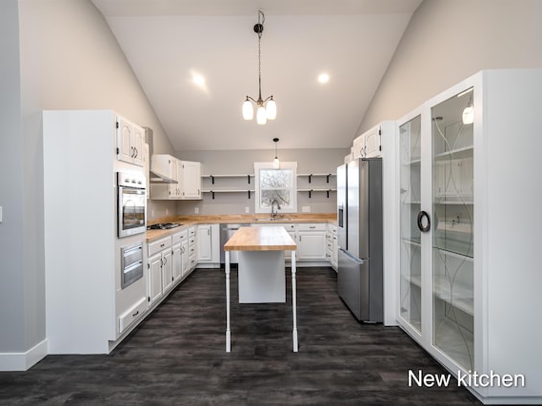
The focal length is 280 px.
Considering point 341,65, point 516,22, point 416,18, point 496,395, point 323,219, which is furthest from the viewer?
point 323,219

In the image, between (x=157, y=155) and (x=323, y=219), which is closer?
(x=157, y=155)

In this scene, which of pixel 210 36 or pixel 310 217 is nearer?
pixel 210 36

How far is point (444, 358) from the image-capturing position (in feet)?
6.93

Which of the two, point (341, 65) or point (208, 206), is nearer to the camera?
point (341, 65)

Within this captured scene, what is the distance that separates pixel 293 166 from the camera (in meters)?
5.88

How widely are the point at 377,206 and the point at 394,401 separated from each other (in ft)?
5.45

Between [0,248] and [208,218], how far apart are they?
3817mm

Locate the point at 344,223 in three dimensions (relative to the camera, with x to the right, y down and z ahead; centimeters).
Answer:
(88, 25, 344)

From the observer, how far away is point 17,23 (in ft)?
6.85

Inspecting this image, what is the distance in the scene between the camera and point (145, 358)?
2.24 m

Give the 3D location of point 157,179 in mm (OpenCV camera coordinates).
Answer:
(-1704, -357, 4162)

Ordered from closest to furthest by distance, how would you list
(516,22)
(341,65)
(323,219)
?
(516,22) < (341,65) < (323,219)

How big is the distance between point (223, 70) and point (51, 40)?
2173mm

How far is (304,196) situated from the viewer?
19.5 ft

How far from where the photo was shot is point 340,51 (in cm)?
396

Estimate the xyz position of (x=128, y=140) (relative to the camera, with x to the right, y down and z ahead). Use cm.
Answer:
(-133, -58, 257)

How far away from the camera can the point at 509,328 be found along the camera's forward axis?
1.75 metres

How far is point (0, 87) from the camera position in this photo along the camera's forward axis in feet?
6.84

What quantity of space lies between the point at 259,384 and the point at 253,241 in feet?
3.59

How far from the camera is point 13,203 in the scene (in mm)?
2088

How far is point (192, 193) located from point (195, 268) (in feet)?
4.70

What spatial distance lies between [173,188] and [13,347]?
3203mm
